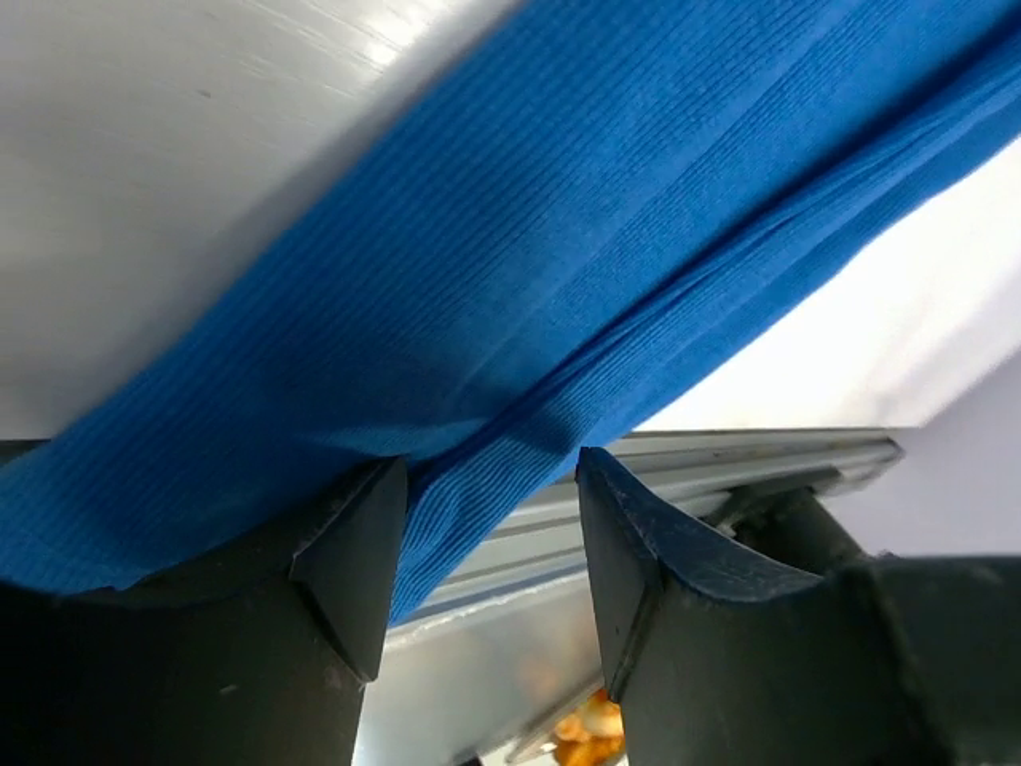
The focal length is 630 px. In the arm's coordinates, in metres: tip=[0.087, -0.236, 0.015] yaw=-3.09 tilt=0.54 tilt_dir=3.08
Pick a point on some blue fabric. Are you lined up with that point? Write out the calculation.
Blue fabric: at (527, 254)
Spot straight below the gripper: (488, 456)
Offset right in the picture ≈ 0.014 m
Offset up in the picture ≈ 0.054 m
Picture right, in the arm's axes = (cos(yaw), sin(yaw)) = (cos(-3.09), sin(-3.09)) = (-0.999, -0.052)
Picture up, in the arm's axes = (-sin(yaw), cos(yaw)) = (0.052, -0.999)
Move = offset right · picture right + offset up · picture up = 0.014 · (-0.999, -0.052) + 0.054 · (0.052, -0.999) = (-0.011, -0.055) m
Goal = tip + move = (0.087, -0.236) + (-0.011, -0.055) = (0.076, -0.291) m
Distance to move = √((-0.011)² + (-0.055)²) = 0.056 m
Lined up (within 0.02 m)? 0.056 ≥ 0.02, so no
